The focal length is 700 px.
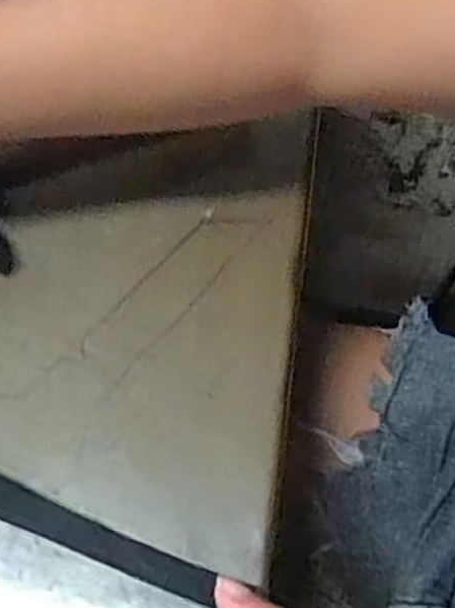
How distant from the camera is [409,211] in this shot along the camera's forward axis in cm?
85.7

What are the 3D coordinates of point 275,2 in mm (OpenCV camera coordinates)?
(18, -116, 256)

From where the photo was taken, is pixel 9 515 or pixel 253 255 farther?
pixel 253 255

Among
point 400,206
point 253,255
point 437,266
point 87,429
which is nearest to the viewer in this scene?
point 87,429

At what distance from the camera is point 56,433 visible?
325 mm

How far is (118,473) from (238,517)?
0.180ft

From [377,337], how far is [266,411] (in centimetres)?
22.3

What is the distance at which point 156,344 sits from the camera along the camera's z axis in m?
0.344

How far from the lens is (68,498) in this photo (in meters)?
0.311

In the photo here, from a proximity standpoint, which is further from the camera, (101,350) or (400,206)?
(400,206)

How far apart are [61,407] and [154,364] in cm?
4.7

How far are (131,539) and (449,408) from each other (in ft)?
0.821

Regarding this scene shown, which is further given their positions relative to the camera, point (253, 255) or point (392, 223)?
point (392, 223)

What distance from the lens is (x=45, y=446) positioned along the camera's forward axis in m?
0.322

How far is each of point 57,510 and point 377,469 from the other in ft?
0.790

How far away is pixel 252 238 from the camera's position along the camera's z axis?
1.201ft

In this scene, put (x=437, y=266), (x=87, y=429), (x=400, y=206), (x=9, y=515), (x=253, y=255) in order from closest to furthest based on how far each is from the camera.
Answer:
(x=9, y=515)
(x=87, y=429)
(x=253, y=255)
(x=400, y=206)
(x=437, y=266)

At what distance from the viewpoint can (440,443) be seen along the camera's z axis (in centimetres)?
46.0

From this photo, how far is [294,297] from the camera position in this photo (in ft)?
1.151

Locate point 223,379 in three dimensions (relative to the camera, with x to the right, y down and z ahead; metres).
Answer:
(-0.002, 0.034, 0.336)

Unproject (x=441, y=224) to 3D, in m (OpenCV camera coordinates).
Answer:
(0.265, -0.100, 0.869)

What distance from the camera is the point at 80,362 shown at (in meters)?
0.341

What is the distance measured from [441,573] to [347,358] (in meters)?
0.151
